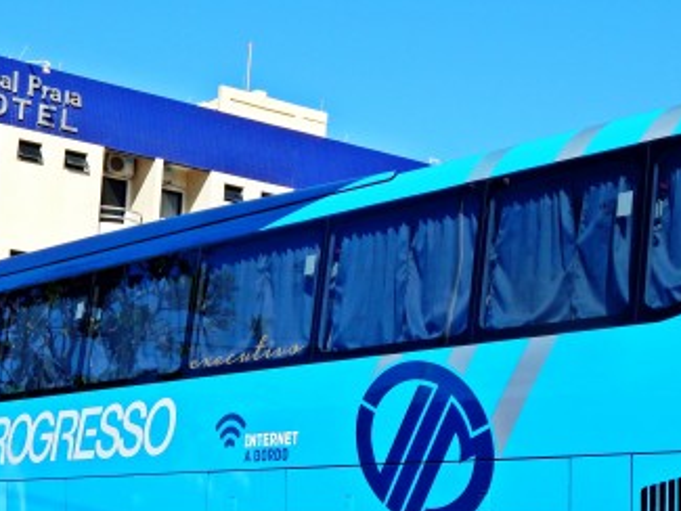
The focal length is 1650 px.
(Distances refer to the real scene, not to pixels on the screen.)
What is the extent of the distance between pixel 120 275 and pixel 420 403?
4784mm

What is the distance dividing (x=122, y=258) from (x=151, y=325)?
3.27 feet

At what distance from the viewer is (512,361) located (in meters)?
11.0

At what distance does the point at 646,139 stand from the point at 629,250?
74 cm

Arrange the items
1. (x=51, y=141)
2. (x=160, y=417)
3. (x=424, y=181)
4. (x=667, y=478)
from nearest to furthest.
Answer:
(x=667, y=478), (x=424, y=181), (x=160, y=417), (x=51, y=141)

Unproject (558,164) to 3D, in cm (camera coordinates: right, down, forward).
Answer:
(148, -62, 1118)

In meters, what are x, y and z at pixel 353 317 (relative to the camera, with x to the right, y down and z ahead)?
(0.10, 0.47, 12.55)

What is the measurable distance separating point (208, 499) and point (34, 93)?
36980 mm

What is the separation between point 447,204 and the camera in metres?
12.1

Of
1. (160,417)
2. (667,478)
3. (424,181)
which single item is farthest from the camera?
(160,417)

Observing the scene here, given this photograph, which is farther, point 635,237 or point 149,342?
point 149,342

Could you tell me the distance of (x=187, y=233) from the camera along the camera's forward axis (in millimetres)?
14911

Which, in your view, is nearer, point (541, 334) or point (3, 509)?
point (541, 334)

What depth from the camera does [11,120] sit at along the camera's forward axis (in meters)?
48.8

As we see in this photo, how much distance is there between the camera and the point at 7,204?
4829cm

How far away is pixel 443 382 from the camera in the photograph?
11.6 m

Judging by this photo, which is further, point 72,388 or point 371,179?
point 72,388

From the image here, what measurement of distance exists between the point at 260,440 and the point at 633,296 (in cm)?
411

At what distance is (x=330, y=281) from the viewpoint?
1290cm

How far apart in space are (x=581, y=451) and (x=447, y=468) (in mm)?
1333

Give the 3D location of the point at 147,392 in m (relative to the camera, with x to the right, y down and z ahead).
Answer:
(-1.71, 1.22, 14.76)

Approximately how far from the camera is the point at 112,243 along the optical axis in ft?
52.6

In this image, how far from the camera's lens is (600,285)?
1052 centimetres
